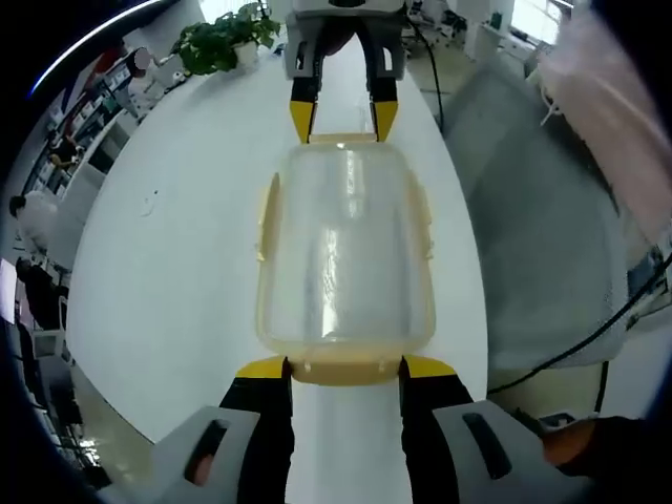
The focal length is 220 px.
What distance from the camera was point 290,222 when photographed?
0.151m

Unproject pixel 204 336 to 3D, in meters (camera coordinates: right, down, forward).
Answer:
(-0.181, 0.110, 0.235)

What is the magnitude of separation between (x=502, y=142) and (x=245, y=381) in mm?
419

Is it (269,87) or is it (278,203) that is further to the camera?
(269,87)

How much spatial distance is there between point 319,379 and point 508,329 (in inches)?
9.19

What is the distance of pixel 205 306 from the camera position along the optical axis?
25.0 centimetres

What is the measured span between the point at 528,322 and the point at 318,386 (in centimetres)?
24.6

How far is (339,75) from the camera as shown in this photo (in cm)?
43.8

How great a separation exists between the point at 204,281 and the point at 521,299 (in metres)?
0.410

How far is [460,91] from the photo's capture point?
283 millimetres

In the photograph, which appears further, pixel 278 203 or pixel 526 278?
pixel 526 278

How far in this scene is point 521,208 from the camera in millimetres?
238

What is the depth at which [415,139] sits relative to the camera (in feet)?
1.060

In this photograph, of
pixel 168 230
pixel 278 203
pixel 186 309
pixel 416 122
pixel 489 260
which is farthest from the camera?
pixel 416 122

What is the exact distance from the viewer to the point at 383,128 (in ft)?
0.566

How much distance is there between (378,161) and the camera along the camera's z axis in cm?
16.7

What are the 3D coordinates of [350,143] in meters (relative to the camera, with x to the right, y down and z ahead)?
(0.006, -0.093, 0.174)

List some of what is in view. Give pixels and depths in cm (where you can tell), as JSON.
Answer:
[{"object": "clear plastic food container", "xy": [344, 252]}, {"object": "grey mesh chair", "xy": [536, 221]}, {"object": "white table", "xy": [179, 263], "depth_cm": 27.8}, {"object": "potted plant", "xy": [215, 42]}, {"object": "yellow end latch", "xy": [344, 374], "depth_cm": 10.6}]
